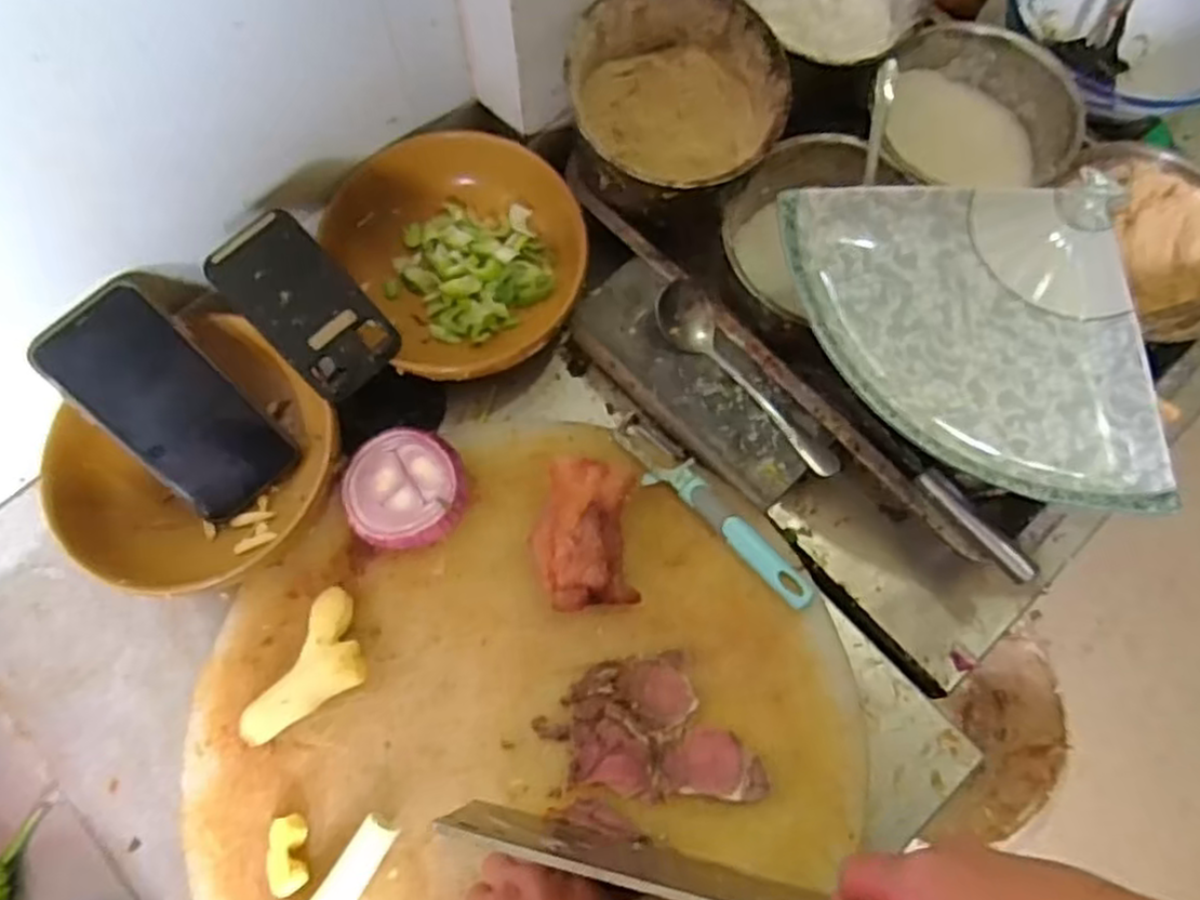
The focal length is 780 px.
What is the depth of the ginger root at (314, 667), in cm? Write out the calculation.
Opposite edges: (349, 594), (251, 747)
Real size parallel to the image plane ≈ 11.7 cm
Size in pixels = √((349 − 251)² + (747 − 594)²) = 182 px
Distance = focal length × real size ÷ size in pixels = 780 × 11.7 ÷ 182 = 50.1 cm
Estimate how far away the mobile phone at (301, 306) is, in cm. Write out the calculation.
Opposite edges: (236, 234), (374, 377)
Real size parallel to the image plane ≈ 12.9 cm
Size in pixels = √((374 − 236)² + (377 − 234)²) = 199 px
Distance = focal length × real size ÷ size in pixels = 780 × 12.9 ÷ 199 = 50.6 cm
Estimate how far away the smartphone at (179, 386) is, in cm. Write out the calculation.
Opposite edges: (67, 312), (262, 493)
Real size parallel to the image plane ≈ 17.7 cm
Size in pixels = √((262 − 67)² + (493 − 312)²) = 266 px
Distance = focal length × real size ÷ size in pixels = 780 × 17.7 ÷ 266 = 51.9 cm
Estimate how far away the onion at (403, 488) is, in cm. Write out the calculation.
Opposite edges: (341, 488), (466, 488)
Real size parallel to the image plane ≈ 8.5 cm
Size in pixels = 466 − 341 = 125 px
Distance = focal length × real size ÷ size in pixels = 780 × 8.5 ÷ 125 = 53.0 cm
